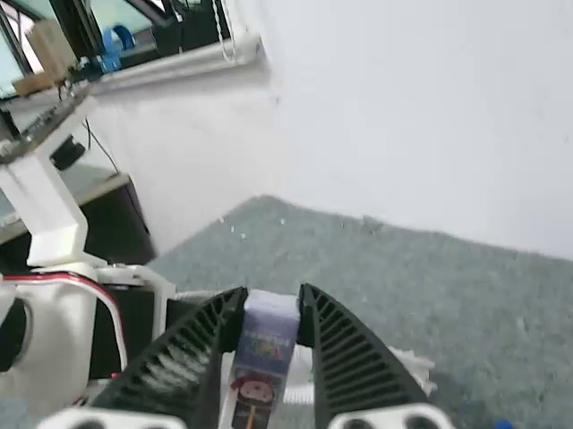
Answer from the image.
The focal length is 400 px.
At what distance from the camera does point (465, 204) appear?
About 547 millimetres from the camera.
Any idea how far point (203, 117) is from point (465, 204)?
Somewhere around 528 millimetres.
Find the distance between point (520, 403) and the camera.
Approximately 348 millimetres.
Give me the range from the camera to point (534, 294).
Maybe 454 millimetres.
Find the depth of point (277, 178).
I'd estimate 775 millimetres.
Which is at a greater distance from the camera, point (203, 117) or point (384, 399)?
Point (203, 117), I'd say.
Point (277, 178) to point (520, 403), how far?
Best guess: 538 millimetres.
What distance separates point (384, 399) from point (534, 294)?
Just about 453 millimetres.
